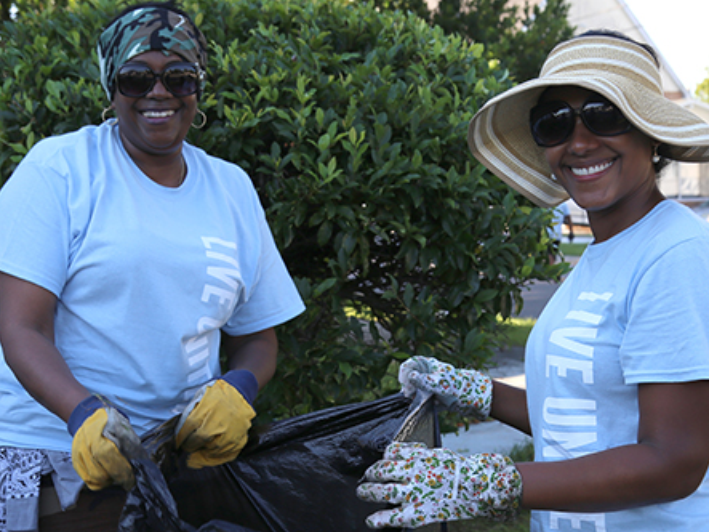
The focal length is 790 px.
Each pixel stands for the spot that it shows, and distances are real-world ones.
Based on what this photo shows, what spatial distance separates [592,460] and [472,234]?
5.12ft

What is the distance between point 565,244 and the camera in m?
21.3

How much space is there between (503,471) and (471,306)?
1591mm

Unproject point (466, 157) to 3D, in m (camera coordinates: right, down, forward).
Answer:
(0.39, -0.38, 2.78)

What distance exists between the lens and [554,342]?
4.55 ft

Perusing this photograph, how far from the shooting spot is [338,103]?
8.96 feet

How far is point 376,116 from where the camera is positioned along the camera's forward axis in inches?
104

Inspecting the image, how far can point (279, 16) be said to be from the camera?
118 inches

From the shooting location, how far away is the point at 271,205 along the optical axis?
2.63 meters

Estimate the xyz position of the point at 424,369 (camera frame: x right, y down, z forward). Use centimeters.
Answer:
(16, 23, 174)

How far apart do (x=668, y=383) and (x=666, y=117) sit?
480mm

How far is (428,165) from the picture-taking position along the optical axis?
8.43ft

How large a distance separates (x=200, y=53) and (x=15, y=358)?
0.78 m

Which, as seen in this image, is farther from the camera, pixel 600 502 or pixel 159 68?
pixel 159 68

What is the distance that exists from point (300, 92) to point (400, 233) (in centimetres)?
56

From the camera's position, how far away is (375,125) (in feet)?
8.42

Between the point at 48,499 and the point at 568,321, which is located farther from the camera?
the point at 48,499

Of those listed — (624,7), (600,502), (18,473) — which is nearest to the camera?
(600,502)

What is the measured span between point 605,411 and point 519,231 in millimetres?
1575

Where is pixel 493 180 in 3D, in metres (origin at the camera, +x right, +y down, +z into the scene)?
(0.49, -0.30, 2.82)

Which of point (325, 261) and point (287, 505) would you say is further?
point (325, 261)

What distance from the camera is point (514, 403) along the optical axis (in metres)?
1.73

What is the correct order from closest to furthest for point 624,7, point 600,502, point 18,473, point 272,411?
point 600,502, point 18,473, point 272,411, point 624,7
